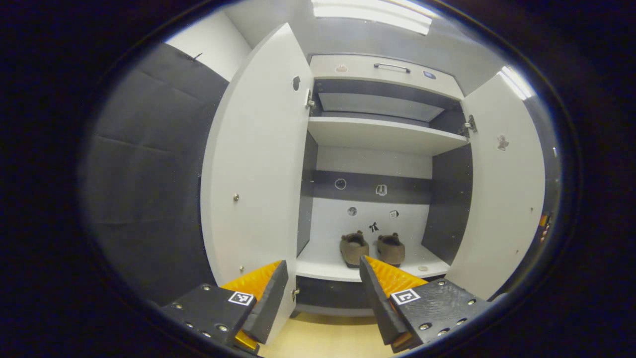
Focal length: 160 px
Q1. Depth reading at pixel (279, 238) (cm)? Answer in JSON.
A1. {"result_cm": 27.5}

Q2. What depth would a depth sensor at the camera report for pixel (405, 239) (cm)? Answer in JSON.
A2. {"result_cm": 55.0}

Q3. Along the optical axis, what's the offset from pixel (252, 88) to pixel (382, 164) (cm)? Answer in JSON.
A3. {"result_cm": 44.7}

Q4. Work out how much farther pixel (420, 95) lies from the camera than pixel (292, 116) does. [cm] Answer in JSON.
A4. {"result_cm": 7.7}

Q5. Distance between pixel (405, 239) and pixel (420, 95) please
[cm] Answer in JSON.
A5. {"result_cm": 62.5}

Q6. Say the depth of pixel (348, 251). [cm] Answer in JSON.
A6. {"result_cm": 44.9}

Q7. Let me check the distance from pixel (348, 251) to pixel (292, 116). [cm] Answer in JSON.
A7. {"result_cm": 45.4}

